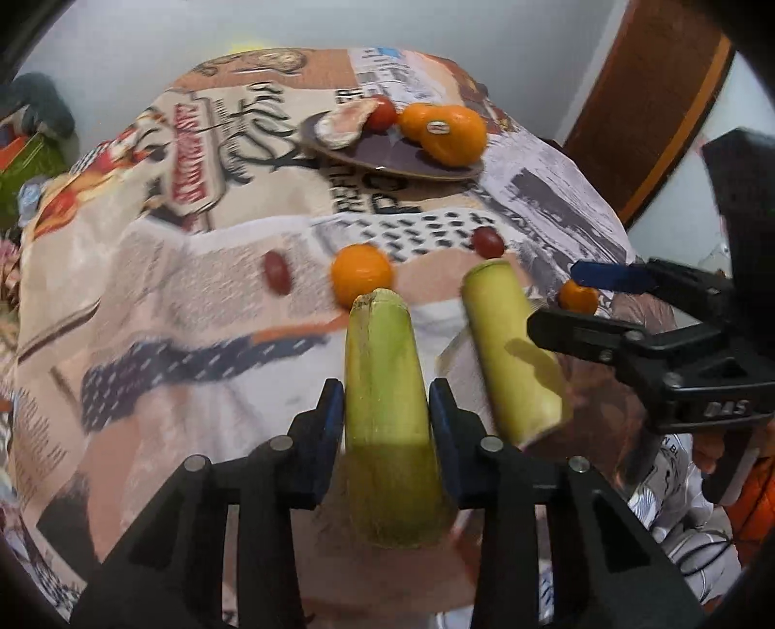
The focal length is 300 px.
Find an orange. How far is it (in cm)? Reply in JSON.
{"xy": [362, 269], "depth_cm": 15.5}
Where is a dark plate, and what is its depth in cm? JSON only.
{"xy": [388, 151], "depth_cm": 27.8}
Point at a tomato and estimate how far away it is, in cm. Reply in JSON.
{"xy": [383, 116], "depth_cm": 28.4}
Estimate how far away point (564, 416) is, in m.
0.114
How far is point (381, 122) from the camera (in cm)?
28.9
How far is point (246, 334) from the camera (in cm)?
15.0
